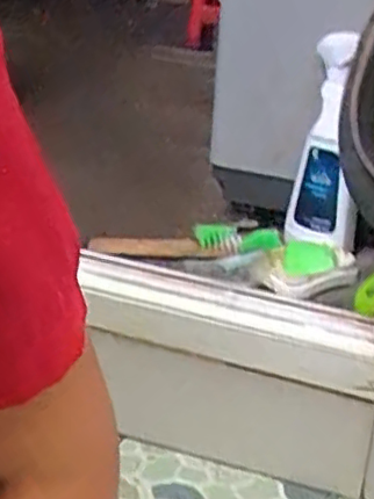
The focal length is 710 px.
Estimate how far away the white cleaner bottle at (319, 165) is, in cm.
81.0
